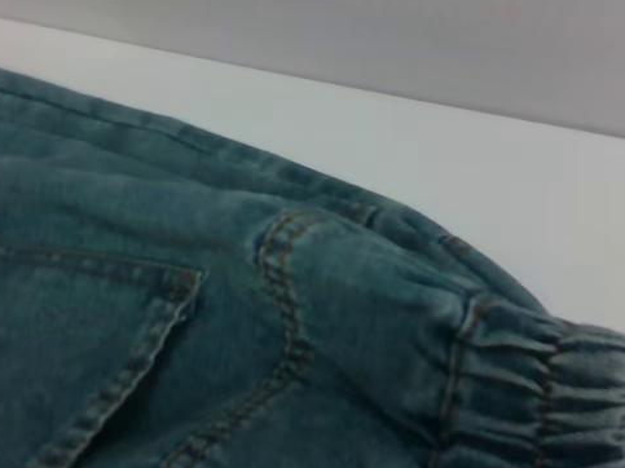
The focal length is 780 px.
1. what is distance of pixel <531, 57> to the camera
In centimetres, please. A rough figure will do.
The depth is 30 centimetres.
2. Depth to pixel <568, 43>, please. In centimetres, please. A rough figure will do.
Its depth is about 29 centimetres.
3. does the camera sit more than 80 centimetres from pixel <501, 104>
no
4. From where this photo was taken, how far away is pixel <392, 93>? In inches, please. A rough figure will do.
Approximately 13 inches.
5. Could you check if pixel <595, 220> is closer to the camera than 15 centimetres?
no
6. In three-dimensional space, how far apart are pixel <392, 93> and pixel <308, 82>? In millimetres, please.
40 millimetres
